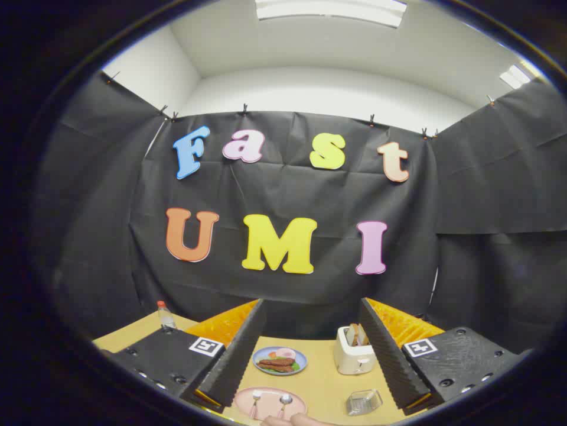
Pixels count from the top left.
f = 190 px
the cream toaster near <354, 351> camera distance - 40.2 centimetres
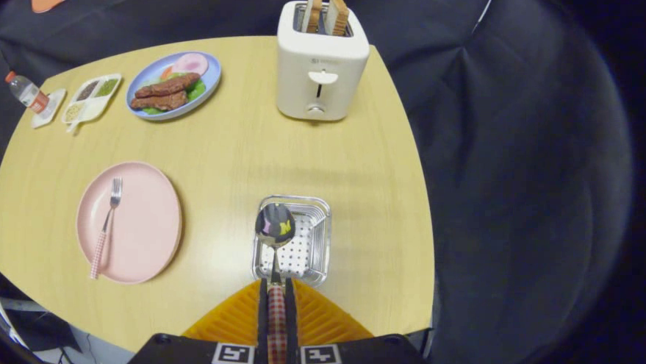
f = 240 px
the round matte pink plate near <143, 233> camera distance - 27.1 centimetres
